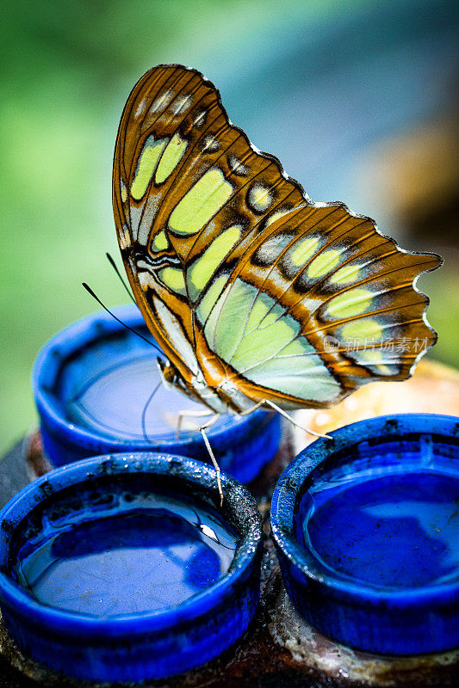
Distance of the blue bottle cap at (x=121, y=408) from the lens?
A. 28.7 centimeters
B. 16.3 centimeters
B
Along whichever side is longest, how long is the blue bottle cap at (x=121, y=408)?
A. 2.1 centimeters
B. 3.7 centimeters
B
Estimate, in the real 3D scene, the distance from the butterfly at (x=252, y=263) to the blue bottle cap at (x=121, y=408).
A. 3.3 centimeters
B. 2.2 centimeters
A
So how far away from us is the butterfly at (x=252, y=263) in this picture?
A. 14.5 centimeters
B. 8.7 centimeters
A
